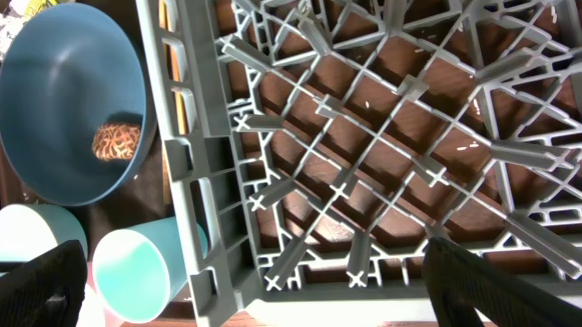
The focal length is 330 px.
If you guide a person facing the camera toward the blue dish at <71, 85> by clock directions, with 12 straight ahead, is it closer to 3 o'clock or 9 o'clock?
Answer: 3 o'clock
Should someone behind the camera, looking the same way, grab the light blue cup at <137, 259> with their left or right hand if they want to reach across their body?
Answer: Right
